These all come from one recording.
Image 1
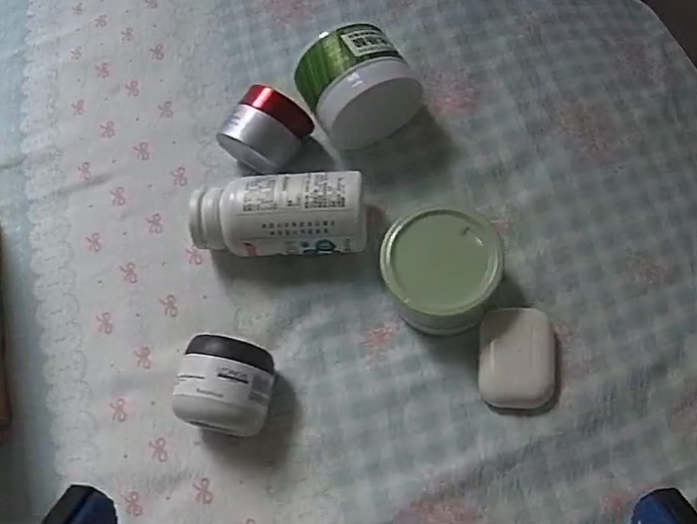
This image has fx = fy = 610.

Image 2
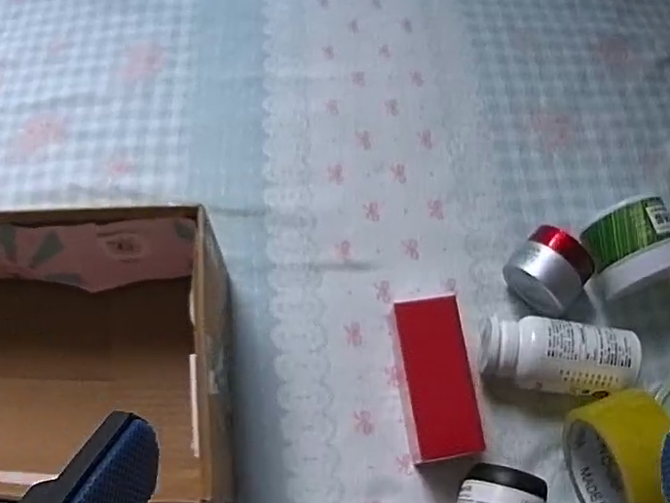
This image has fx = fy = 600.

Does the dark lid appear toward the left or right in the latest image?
right
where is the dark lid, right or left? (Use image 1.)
left
